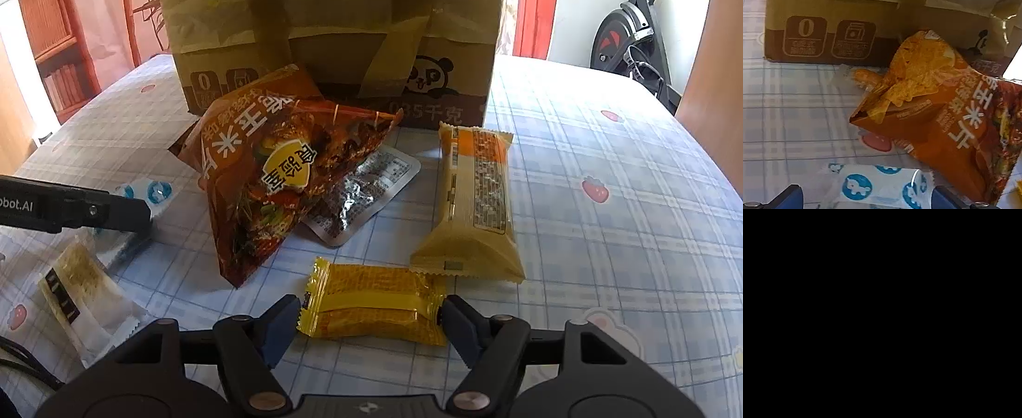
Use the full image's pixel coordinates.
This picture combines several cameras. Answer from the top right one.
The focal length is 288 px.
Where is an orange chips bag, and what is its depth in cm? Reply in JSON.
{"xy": [943, 116], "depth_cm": 18.7}
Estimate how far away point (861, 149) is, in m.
0.215
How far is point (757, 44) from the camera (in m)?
0.270
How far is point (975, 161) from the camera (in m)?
0.184
